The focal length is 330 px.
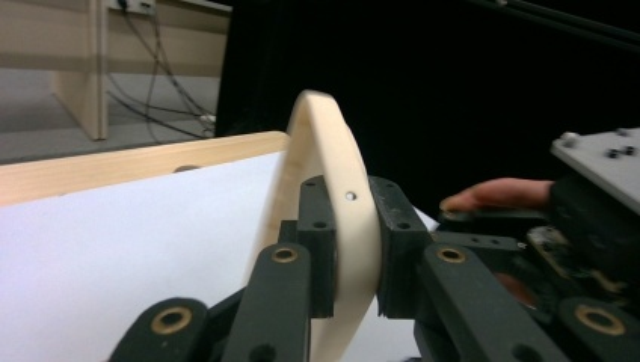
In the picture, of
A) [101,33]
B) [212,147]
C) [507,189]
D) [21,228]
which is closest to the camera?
[507,189]

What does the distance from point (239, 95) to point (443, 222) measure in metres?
1.332

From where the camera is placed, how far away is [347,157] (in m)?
0.113

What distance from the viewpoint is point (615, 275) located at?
0.139 m

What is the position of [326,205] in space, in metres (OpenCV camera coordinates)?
(0.002, 0.007, 0.089)

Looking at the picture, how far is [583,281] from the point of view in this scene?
0.491ft

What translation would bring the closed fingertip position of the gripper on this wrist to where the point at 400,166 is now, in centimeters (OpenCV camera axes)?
(26.7, -5.9, 100.0)

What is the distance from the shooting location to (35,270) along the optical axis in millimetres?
247

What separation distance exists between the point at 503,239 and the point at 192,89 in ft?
7.960

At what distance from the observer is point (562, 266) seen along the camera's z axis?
15.8 cm

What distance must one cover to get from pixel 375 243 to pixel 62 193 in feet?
1.261

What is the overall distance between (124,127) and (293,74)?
98.7 centimetres

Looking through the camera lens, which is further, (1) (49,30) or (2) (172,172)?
(1) (49,30)

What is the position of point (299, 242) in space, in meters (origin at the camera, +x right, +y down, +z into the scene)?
(-0.005, 0.014, 0.078)

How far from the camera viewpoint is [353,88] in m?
1.159

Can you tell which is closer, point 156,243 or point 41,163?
point 156,243

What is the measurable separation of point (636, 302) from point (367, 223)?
0.461 ft

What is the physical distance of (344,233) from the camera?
3.34 inches

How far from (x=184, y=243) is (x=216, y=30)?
162.1 centimetres

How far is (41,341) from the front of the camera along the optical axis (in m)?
0.210

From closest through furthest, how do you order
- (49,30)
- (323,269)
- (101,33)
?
(323,269), (49,30), (101,33)

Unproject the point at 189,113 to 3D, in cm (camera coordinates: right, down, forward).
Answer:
(-80.2, -42.0, 201.9)

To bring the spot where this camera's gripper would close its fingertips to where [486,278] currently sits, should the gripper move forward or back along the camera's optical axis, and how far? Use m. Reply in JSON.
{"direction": "back", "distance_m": 0.051}

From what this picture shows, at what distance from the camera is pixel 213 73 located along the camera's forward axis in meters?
1.789

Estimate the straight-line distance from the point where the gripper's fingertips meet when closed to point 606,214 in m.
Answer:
0.118

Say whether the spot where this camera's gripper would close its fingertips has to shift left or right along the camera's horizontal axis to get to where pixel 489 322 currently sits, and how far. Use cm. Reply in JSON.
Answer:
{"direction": "right", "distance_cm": 1.7}

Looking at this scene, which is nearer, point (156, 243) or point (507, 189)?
point (507, 189)
